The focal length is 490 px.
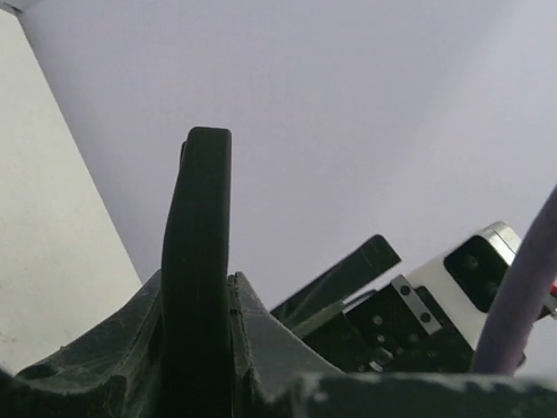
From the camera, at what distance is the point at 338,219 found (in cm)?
83.1

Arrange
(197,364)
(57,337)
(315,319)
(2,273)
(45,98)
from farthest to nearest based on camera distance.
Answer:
(45,98)
(57,337)
(2,273)
(315,319)
(197,364)

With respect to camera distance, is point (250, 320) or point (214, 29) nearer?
point (250, 320)

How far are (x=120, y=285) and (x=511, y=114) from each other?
66.3cm

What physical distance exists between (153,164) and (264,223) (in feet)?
0.710

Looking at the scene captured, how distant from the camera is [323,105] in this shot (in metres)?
0.814

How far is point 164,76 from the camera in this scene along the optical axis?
2.661 feet

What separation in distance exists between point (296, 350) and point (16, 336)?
1.518ft

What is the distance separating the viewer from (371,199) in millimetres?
828

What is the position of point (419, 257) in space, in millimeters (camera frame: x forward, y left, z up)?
(835, -229, -80)

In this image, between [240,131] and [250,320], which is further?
[240,131]

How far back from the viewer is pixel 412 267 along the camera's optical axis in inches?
32.88

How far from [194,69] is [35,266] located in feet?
1.415

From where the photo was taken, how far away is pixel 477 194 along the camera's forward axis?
2.715ft

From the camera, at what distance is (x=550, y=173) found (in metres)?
0.824

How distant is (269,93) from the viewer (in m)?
0.812

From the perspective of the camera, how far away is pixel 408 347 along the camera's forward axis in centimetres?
31.0

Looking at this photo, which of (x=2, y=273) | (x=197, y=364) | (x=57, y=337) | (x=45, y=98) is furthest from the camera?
(x=45, y=98)

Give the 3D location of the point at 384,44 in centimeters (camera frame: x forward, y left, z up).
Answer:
(80.4, -16.5, 26.0)

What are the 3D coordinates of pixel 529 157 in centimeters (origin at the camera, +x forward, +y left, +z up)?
(82.2, -39.2, 8.0)

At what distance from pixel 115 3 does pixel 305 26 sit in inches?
12.55

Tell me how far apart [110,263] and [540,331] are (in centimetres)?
72.7

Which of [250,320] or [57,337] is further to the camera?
[57,337]
